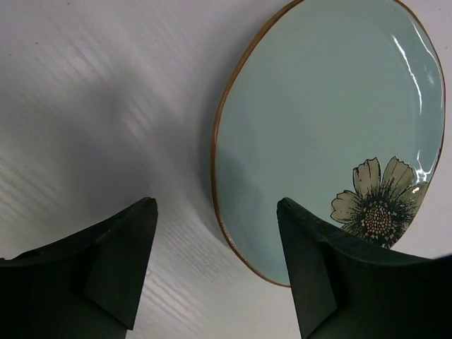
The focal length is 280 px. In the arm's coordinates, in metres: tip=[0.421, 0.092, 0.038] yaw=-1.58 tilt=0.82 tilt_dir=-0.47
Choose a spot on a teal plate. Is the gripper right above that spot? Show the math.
Teal plate: pixel (330, 120)
Spot straight below the gripper: (205, 195)
Offset right in the picture ≈ 0.089 m
Offset up in the picture ≈ 0.044 m
Picture right, in the arm's axes = (cos(yaw), sin(yaw)) = (cos(-1.58), sin(-1.58)) = (-0.009, -1.000)
Picture up, in the arm's axes = (-sin(yaw), cos(yaw)) = (1.000, -0.009)
Move = offset right * picture right + offset up * picture up = 0.089 * (-0.009, -1.000) + 0.044 * (1.000, -0.009) = (0.043, -0.089) m
Goal = tip + move = (0.421, 0.092) + (0.043, -0.089) = (0.464, 0.003) m
Length of the move = sqrt(0.043^2 + (-0.089)^2) = 0.099 m
Lined up (within 0.02 m)? 0.099 >= 0.02, so no
